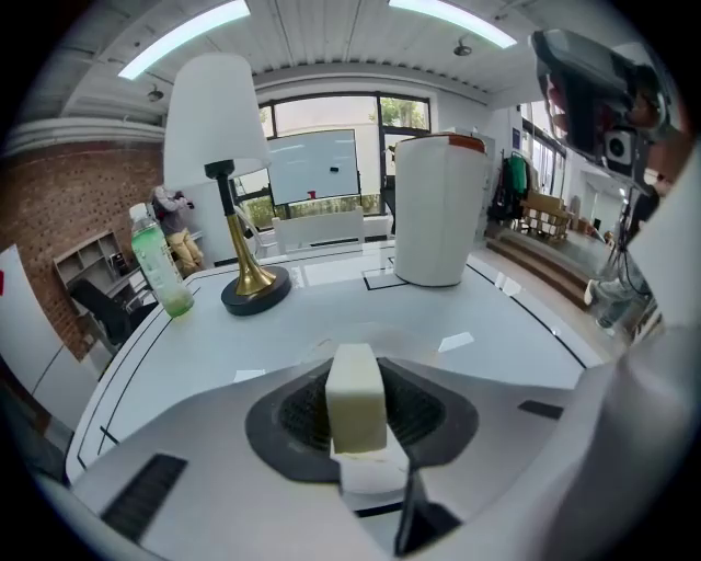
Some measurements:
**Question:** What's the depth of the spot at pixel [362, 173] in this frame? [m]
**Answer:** Close to 2.417 metres.

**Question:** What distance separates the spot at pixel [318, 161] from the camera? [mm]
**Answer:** Maybe 1851 millimetres.

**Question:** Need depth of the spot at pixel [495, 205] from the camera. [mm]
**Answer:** Roughly 2228 millimetres.

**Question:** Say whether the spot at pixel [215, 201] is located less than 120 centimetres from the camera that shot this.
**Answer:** Nope.

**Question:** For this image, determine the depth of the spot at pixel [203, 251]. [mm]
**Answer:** Around 2301 millimetres.

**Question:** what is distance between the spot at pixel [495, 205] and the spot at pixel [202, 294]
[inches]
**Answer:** They're about 145.8 inches apart.

